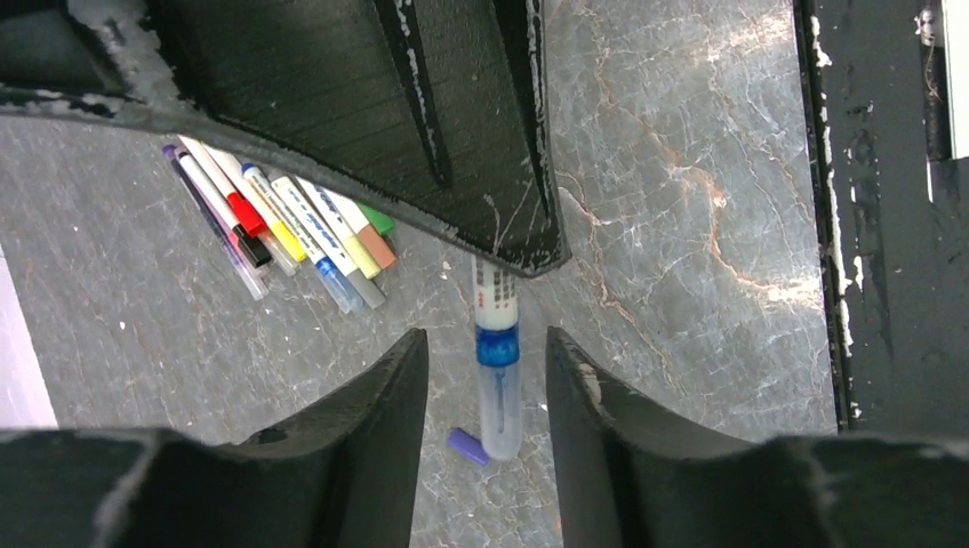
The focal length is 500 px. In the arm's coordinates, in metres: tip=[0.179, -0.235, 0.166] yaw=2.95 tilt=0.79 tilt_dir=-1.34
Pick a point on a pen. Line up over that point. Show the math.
Pen: pixel (247, 274)
Spot straight below the gripper: (590, 263)
Offset right in the image ≈ -0.260 m
Offset up in the image ≈ -0.020 m
Image right, in the arm's axes = (cos(yaw), sin(yaw)) = (cos(2.95), sin(2.95)) = (-0.982, 0.190)
Image up, in the arm's axes = (-sin(yaw), cos(yaw)) = (-0.190, -0.982)
Move = offset right × image right + offset up × image up = -0.260 × (-0.982, 0.190) + (-0.020) × (-0.190, -0.982) = (0.259, -0.030) m
Target = tip + move = (0.179, -0.235) + (0.259, -0.030) = (0.438, -0.265) m
Distance to move = √(0.259² + (-0.030)²) = 0.261 m
Lined up already (within 0.02 m)? 0.261 ≥ 0.02, so no
